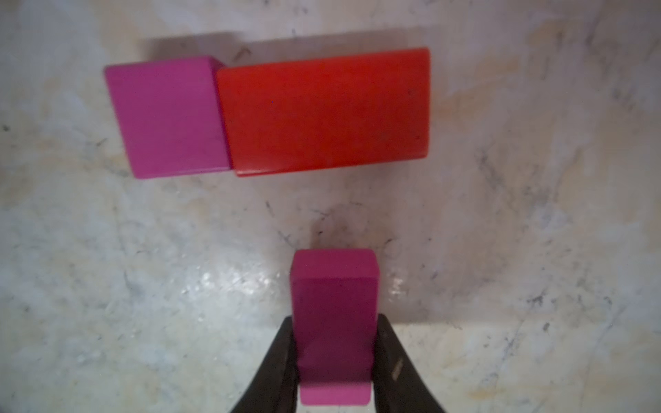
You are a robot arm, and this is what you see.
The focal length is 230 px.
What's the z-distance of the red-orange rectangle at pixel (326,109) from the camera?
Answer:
2.7 inches
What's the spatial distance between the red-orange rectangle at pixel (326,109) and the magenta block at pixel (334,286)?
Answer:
2.0 inches
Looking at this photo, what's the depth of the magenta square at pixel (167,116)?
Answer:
2.7 inches
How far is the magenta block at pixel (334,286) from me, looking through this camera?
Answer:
3.0 inches
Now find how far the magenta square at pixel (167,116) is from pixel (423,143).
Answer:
3.1 inches
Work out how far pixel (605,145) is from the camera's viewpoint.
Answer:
3.5 inches
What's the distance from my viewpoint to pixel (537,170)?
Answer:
3.5 inches
